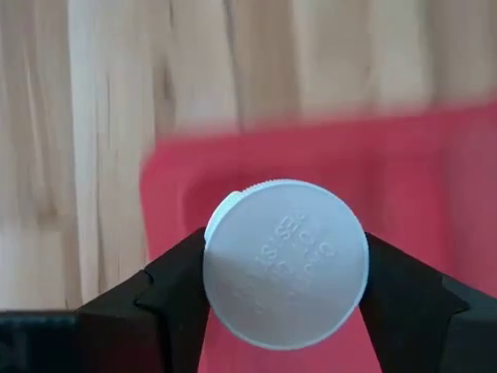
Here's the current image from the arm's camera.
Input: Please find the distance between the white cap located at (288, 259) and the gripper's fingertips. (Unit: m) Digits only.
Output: 0.021
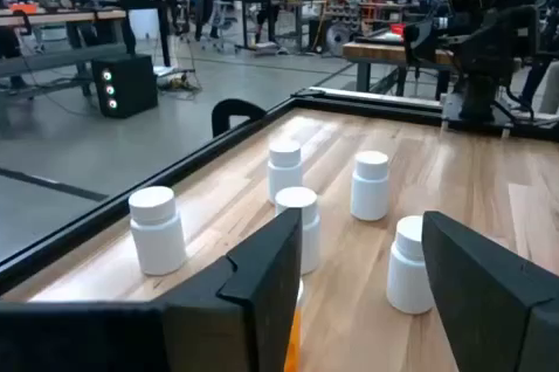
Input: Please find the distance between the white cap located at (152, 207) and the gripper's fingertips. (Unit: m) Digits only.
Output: 0.252
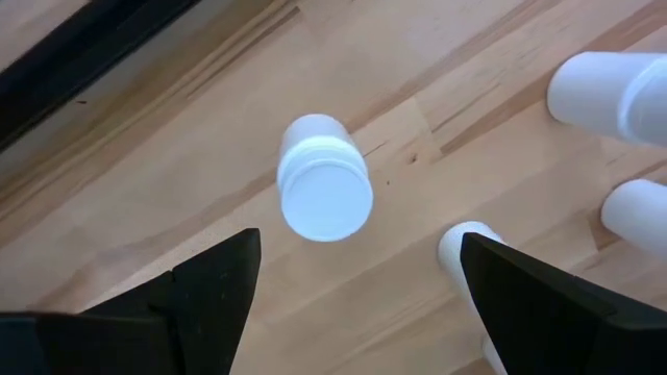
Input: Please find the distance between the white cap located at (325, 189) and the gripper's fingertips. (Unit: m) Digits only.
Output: 0.028
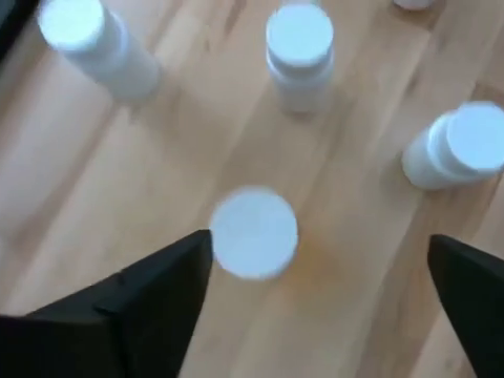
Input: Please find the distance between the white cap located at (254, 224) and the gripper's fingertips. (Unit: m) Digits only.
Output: 0.067
